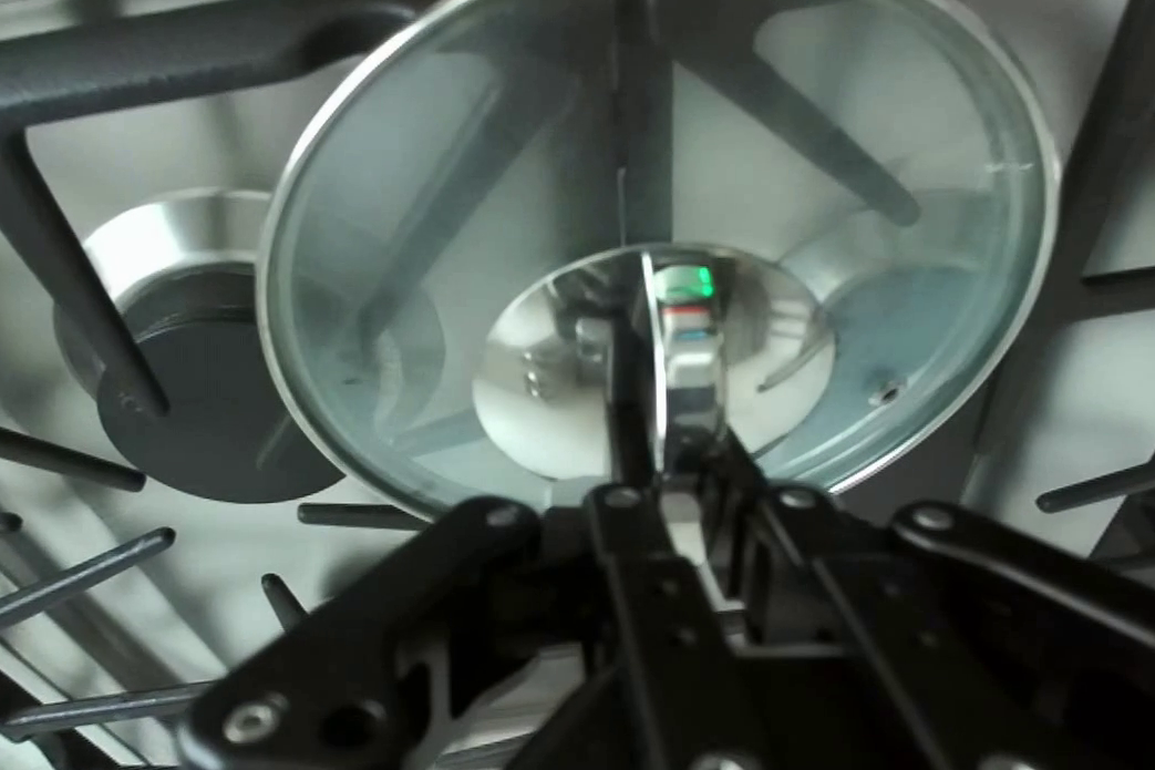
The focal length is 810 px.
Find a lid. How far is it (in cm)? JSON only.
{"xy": [783, 117], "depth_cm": 16.9}
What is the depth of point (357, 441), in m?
0.206
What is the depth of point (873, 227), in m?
0.187
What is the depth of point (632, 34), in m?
0.156
